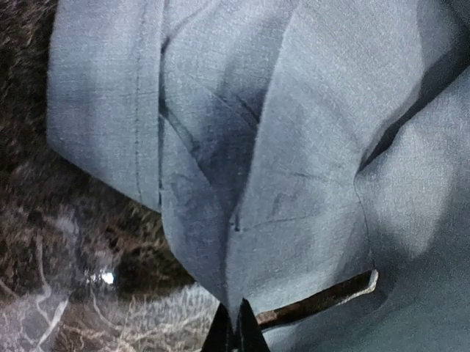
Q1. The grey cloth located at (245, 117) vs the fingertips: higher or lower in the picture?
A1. The grey cloth located at (245, 117) is higher in the picture.

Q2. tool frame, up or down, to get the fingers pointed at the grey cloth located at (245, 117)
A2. It's up.

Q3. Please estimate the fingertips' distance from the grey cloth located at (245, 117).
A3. Estimated at 7.7 centimetres.

